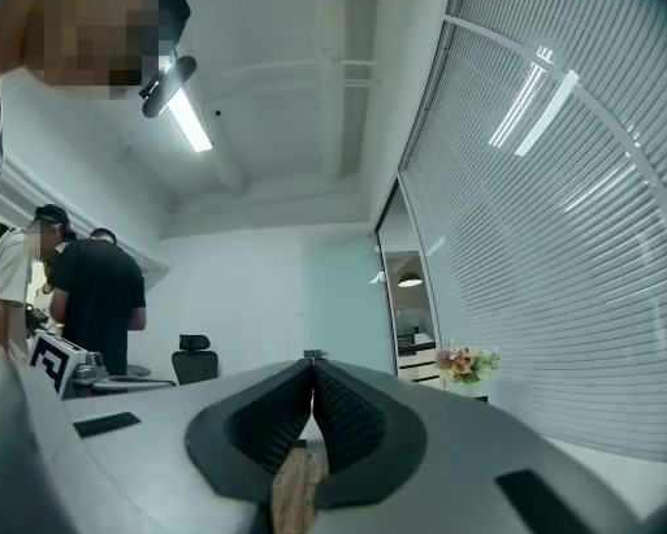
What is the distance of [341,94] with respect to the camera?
1703mm

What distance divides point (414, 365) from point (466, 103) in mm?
2560

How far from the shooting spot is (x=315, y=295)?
82.30 inches

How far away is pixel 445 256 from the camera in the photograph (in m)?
1.05

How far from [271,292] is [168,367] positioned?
62.80 inches

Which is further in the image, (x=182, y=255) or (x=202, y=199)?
(x=202, y=199)

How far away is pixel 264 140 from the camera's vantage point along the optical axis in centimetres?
222.2

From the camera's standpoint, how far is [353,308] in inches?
81.13

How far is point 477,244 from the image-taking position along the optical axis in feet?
2.60

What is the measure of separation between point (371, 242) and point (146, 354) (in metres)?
3.21

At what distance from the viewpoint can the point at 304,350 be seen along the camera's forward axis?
190.3 cm

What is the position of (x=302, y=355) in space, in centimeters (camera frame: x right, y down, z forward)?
(-30.6, 90.4, 188.8)

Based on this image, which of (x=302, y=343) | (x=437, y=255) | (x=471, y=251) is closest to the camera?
(x=471, y=251)

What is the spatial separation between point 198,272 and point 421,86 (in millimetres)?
2857

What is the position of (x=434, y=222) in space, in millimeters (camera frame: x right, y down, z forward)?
(626, -265, 1126)

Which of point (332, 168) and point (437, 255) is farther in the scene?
point (332, 168)

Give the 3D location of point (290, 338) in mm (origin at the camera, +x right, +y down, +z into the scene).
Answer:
(-436, 748, 1943)

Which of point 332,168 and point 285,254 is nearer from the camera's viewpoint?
point 285,254

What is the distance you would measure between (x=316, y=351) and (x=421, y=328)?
1.48m

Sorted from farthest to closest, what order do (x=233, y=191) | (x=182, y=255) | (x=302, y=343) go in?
(x=233, y=191)
(x=182, y=255)
(x=302, y=343)

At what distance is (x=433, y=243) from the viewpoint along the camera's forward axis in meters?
1.16

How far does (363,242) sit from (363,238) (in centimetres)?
5.4

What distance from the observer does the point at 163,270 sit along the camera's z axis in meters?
2.12
